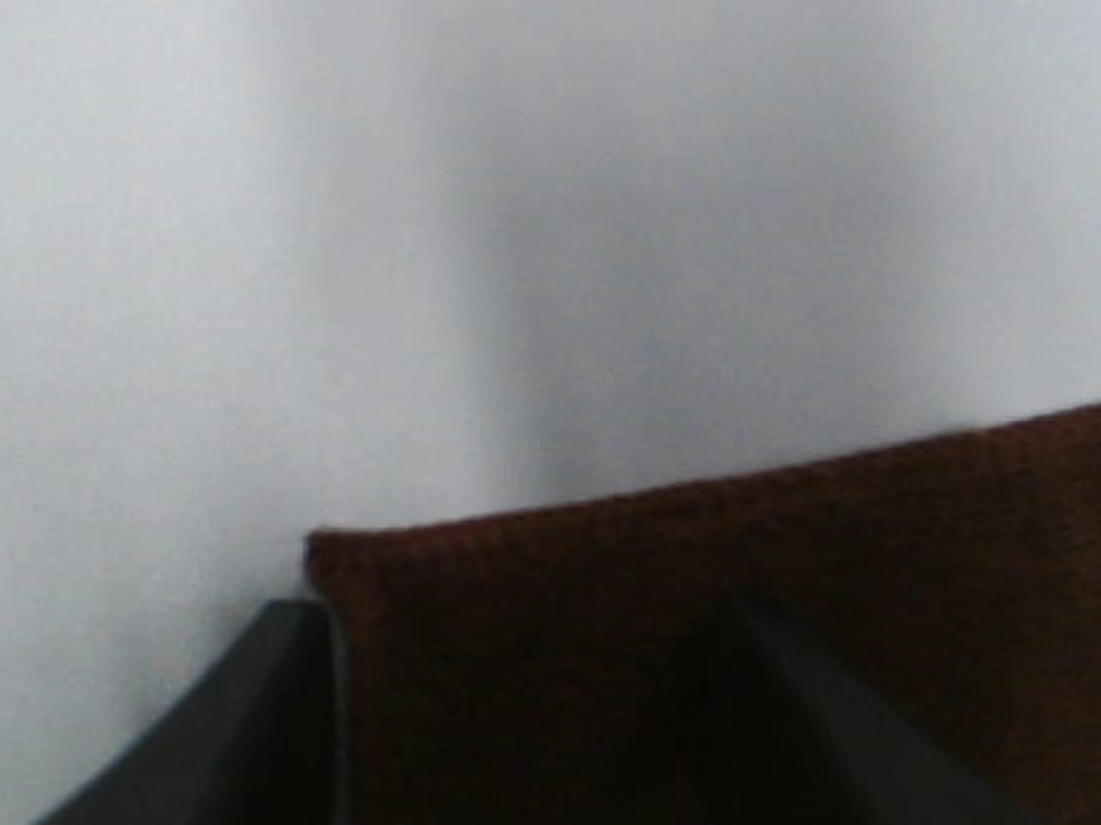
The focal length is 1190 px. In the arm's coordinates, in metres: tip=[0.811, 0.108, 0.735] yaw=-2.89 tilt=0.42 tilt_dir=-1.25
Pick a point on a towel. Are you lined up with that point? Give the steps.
Towel: at (1007, 620)
Going straight down, the gripper lands at: (515, 680)
Gap right in the picture ~ 0.051 m
Gap up in the picture ~ 0.006 m
Picture right, in the arm's axes = (cos(yaw), sin(yaw)) = (cos(-2.89), sin(-2.89)) = (-0.969, -0.249)
Picture up, in the arm's axes = (-sin(yaw), cos(yaw)) = (0.249, -0.969)
Move = gap right * picture right + gap up * picture up = 0.051 * (-0.969, -0.249) + 0.006 * (0.249, -0.969) = (-0.048, -0.019) m
New position = tip + move = (0.811, 0.108) + (-0.048, -0.019) = (0.763, 0.089) m
Length of the move = sqrt((-0.048)**2 + (-0.019)**2) = 0.052 m
Lined up (within 0.02 m)? 0.052 >= 0.02, so no
